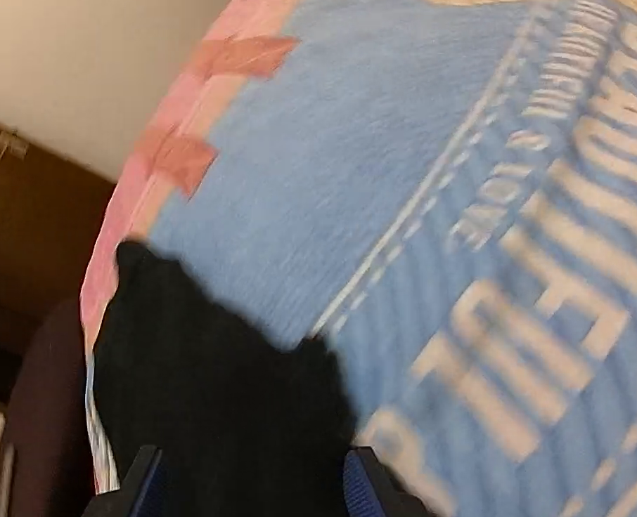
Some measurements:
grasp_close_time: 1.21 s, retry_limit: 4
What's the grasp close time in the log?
The grasp close time is 1.21 s.
Depth reading at the point at (55, 116)?
1650 millimetres
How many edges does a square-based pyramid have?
Eight edges
Depth to the point near (36, 422), please.
393 millimetres
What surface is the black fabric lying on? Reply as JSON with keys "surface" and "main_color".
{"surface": "printed cloth", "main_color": "blue"}
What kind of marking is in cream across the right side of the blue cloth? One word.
Lettering
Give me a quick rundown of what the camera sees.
A black piece of fabric lies on a blue cloth printed with large cream lettering and edged with a pink border. Two dark gripper fingers with blue pads reach in from the bottom. A pale wall and something dark brown are off to the left.
